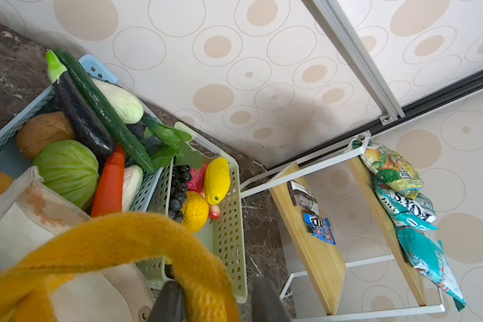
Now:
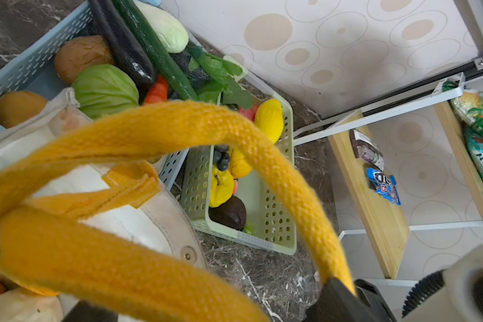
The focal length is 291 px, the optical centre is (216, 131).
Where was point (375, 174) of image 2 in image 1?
[312, 219]
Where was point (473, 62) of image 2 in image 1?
[379, 119]
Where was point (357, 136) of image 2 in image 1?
[294, 186]
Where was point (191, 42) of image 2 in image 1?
[146, 113]
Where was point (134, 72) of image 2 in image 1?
[94, 145]
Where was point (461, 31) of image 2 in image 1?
[366, 96]
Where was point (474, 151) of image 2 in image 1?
[380, 196]
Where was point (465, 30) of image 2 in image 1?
[368, 95]
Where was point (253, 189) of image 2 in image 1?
[206, 242]
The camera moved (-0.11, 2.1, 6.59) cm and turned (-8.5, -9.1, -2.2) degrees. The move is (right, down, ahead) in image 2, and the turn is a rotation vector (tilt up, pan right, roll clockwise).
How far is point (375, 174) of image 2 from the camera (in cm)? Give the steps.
Same point in image 1: (312, 219)
Lens distortion: small, but non-square pixels can throw off triangulation
Depth ≈ 59.3 cm
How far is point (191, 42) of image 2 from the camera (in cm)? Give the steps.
Same point in image 1: (146, 113)
Lens distortion: small, but non-square pixels can throw off triangulation
Depth ≈ 47.7 cm
